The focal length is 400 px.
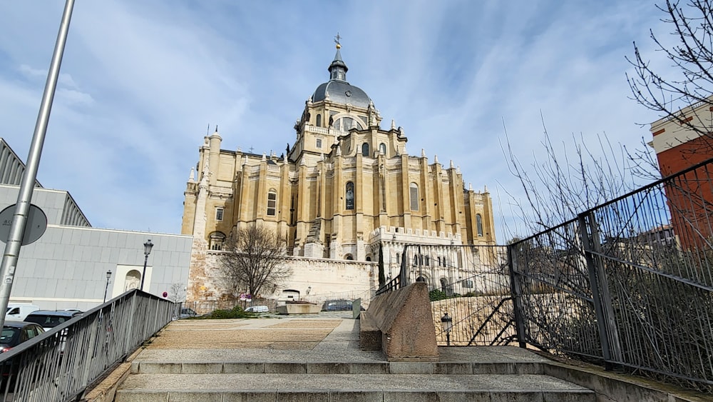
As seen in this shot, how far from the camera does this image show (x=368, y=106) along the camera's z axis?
6341cm

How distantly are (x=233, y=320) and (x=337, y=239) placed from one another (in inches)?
1053

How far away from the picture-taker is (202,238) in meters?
34.8

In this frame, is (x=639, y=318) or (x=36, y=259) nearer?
(x=639, y=318)

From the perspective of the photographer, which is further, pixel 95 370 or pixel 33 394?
pixel 95 370

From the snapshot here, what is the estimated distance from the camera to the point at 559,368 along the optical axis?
482 cm

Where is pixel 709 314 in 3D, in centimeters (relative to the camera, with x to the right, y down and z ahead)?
(308, 99, 352)

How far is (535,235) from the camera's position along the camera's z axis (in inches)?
243

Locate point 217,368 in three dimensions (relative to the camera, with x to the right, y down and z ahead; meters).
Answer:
(-1.73, 2.08, 5.05)

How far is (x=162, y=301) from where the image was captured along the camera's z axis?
364 inches

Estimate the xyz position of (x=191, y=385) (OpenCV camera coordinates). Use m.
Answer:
(-1.77, 1.97, 4.34)

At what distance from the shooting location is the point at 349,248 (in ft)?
139

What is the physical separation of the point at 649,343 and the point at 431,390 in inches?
88.4

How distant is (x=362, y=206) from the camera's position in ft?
144

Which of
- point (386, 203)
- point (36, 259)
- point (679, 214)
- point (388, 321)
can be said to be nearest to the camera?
point (679, 214)

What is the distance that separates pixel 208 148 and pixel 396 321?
51.9 metres

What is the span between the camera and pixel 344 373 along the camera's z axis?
4.97 m

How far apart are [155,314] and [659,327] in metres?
8.33

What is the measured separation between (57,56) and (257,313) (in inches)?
747

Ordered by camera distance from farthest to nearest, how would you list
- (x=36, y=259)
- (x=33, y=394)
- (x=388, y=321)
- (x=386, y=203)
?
(x=386, y=203)
(x=36, y=259)
(x=388, y=321)
(x=33, y=394)

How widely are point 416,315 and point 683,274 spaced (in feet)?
9.33

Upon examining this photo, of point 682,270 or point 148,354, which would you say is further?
point 148,354

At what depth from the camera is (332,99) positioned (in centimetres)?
6172
